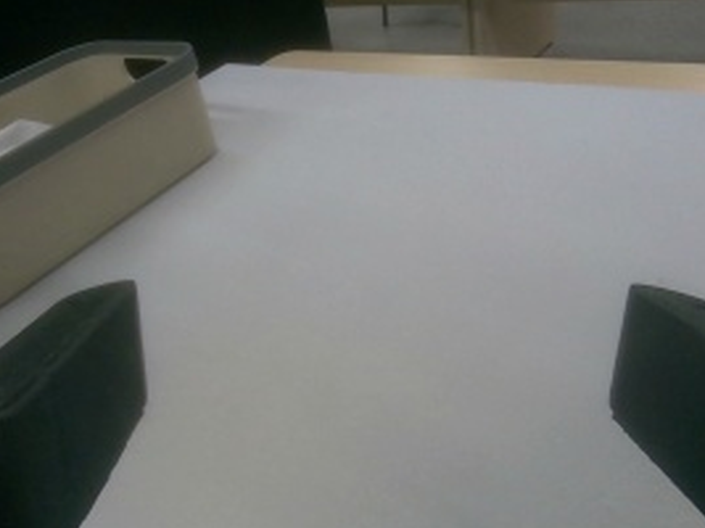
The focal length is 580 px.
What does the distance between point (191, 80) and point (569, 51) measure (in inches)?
82.57

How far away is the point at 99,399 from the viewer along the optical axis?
2.89 inches

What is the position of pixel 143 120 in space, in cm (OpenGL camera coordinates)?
(-15.7, 10.8, -42.4)

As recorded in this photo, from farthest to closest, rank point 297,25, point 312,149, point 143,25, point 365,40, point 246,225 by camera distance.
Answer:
point 365,40
point 297,25
point 143,25
point 312,149
point 246,225

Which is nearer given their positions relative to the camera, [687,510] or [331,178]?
[687,510]

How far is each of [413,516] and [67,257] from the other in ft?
1.027

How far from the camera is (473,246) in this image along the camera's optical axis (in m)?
0.332

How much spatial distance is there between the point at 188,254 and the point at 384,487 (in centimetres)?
22.2

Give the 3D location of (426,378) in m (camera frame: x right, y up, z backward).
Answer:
(0.033, -0.053, -0.264)

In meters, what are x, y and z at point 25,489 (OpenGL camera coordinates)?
(-0.035, -0.024, -0.059)

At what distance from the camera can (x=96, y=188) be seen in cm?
40.7

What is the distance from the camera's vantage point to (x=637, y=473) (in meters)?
0.212

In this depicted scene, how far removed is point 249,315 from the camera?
12.68 inches

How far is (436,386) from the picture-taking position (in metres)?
0.259

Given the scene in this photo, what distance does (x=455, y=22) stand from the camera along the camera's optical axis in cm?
262.5

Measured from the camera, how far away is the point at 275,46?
1516mm

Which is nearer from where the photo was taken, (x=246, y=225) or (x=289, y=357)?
(x=289, y=357)

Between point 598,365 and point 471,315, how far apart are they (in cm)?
6.3

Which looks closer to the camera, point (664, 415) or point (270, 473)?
point (664, 415)

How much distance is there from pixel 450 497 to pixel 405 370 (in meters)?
0.066

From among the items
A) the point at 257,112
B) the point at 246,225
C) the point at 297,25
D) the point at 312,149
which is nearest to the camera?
the point at 246,225

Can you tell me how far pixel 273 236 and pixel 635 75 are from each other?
1.143 ft

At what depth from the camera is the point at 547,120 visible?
0.428 metres
